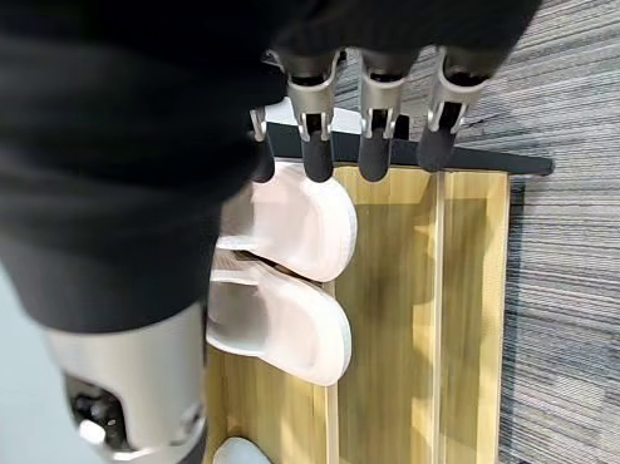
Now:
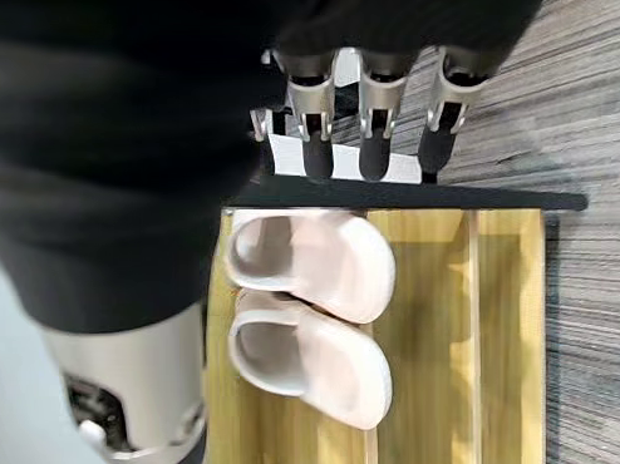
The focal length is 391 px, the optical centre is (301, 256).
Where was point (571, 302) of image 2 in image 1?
[531, 266]
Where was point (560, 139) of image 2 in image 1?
[530, 102]
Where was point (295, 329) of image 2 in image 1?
[256, 289]
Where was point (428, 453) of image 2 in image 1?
[389, 409]
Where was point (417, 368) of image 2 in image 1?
[381, 326]
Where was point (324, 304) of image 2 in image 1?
[285, 262]
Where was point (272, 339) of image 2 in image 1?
[233, 299]
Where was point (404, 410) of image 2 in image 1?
[368, 368]
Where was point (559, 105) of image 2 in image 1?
[531, 66]
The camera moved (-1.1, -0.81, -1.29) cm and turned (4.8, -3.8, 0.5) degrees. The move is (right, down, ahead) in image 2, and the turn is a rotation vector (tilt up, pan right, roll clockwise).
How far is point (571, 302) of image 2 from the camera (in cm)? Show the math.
Same point in image 1: (531, 266)
Lens distortion: small
With the camera's turn undone = (531, 266) rotated by (-4.8, 3.8, -0.5) degrees = (569, 298)
Disparity in y = 298 − 302 = -4 px, too small to triangulate
Estimated depth ≈ 61.2 cm
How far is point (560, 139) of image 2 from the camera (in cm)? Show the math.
Same point in image 1: (530, 102)
Lens distortion: small
With the camera's turn undone = (530, 102) rotated by (-4.8, 3.8, -0.5) degrees = (557, 131)
Disparity in y = 131 − 139 = -8 px, too small to triangulate
Estimated depth ≈ 60.6 cm
